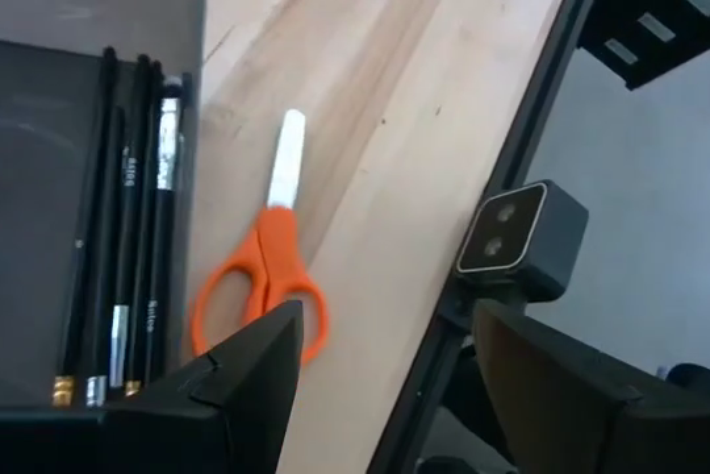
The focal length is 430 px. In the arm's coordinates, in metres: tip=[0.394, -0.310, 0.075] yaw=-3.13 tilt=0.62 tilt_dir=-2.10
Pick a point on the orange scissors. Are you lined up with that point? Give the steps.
Orange scissors: pixel (260, 282)
Going straight down, the gripper lands at: (311, 315)
Error right in the image ≈ -0.023 m
Error up in the image ≈ 0.013 m
Image right, in the arm's axes = (cos(yaw), sin(yaw)) = (cos(-3.13), sin(-3.13)) = (-1.000, -0.012)
Image up, in the arm's axes = (-sin(yaw), cos(yaw)) = (0.012, -1.000)
Move = error right * image right + error up * image up = -0.023 * (-1.000, -0.012) + 0.013 * (0.012, -1.000) = (0.023, -0.013) m
New position = tip + move = (0.394, -0.310) + (0.023, -0.013) = (0.417, -0.323) m
Distance to move = sqrt(0.023^2 + (-0.013)^2) = 0.026 m
Lined up (within 0.02 m)? 0.026 >= 0.02, so no
